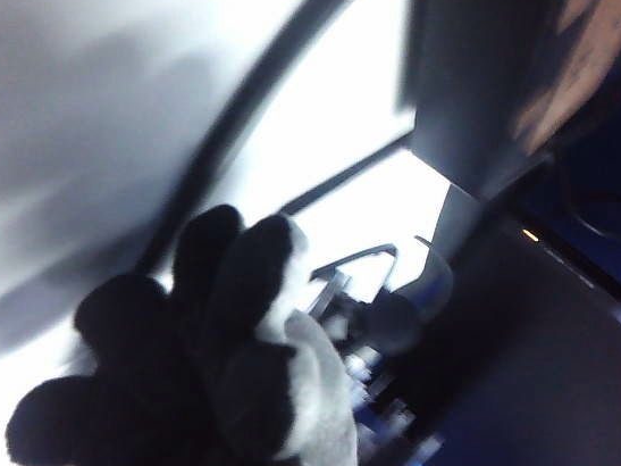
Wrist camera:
- What's the as-the-crow-flies distance from the spot at pixel <378, 138> to the octopus @ <315, 402>? Roughly is fine.
- 13 cm.
- The spot at pixel <378, 138> is how far from the camera? Roughly is fine.
- 19 cm.
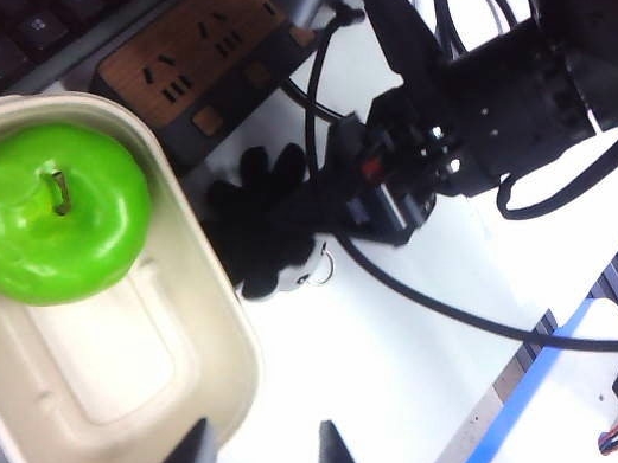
- What's the as-the-crow-flies distance from the spot at pixel <377, 180> to the small grey plush octopus @ <266, 231>? Roughly is fine.
- 10 cm.
- The small grey plush octopus @ <266, 231> is how far from the camera? Roughly is fine.
- 29 cm.
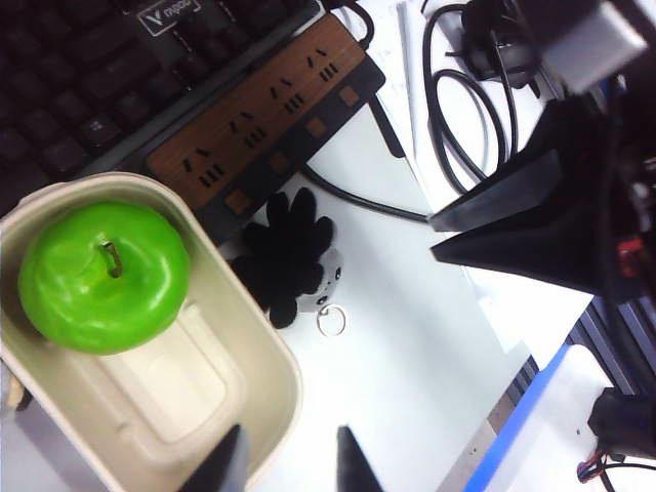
- What's the as-the-crow-flies distance from the spot at pixel <470, 119> to the octopus @ <327, 272>? Roughly is fine.
- 28 cm.
- The octopus @ <327, 272> is how far from the camera? Roughly is fine.
- 30 cm.
